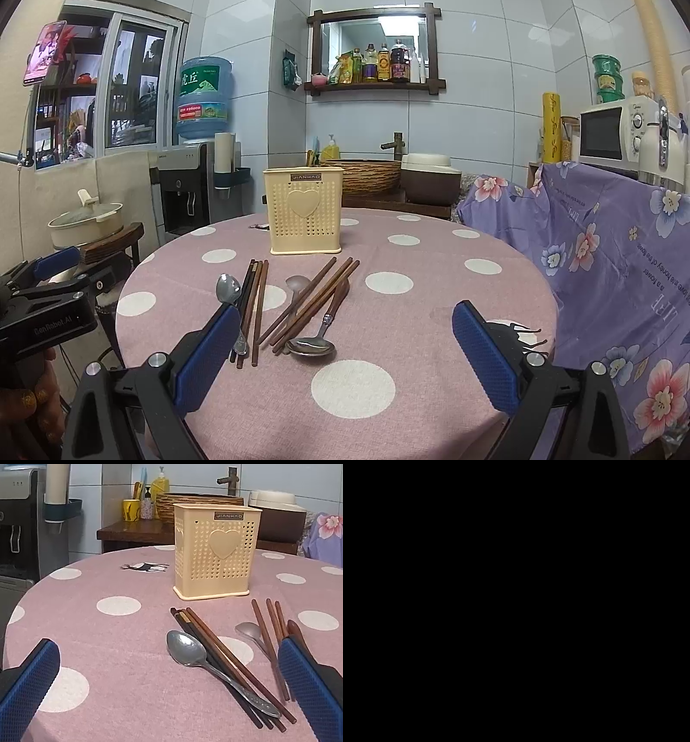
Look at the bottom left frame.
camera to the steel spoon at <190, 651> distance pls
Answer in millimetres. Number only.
298
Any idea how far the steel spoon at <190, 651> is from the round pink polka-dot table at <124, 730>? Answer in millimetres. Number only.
120
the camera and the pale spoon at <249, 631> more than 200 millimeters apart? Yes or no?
yes
